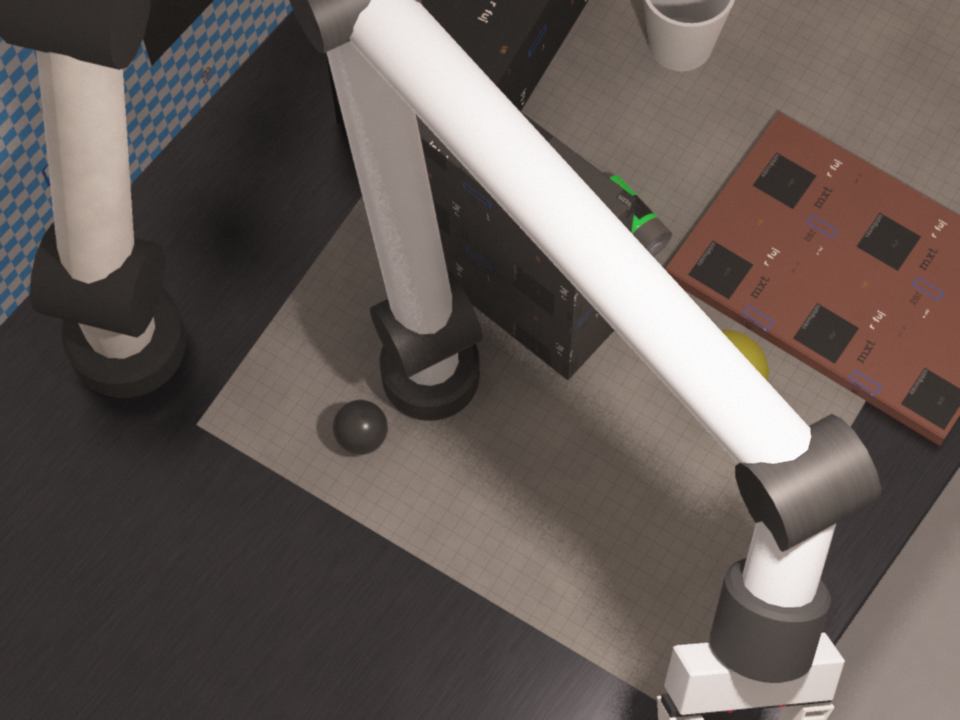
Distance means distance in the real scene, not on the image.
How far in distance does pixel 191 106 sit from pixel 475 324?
747mm

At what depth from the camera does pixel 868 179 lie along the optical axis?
1.481 meters

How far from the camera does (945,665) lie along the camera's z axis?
205.6cm

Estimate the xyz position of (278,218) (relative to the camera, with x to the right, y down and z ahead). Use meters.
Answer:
(-0.154, -0.108, 1.491)

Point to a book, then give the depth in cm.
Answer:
(837, 273), 145.0 cm

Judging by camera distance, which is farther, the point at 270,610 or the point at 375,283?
the point at 375,283

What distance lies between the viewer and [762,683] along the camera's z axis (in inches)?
44.43

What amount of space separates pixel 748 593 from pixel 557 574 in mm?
297

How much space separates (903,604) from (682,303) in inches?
44.07

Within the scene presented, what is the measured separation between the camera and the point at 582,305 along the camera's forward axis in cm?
133.0

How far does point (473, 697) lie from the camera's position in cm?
134.5

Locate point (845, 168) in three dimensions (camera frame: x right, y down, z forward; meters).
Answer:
(0.278, -0.146, 1.485)

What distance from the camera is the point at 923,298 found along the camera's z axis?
4.730 ft

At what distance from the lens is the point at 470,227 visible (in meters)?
1.340

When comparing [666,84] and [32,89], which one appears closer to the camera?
[666,84]

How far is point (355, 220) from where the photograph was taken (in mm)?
1489

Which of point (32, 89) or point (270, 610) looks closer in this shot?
point (270, 610)

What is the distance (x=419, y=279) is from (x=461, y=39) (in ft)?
0.819
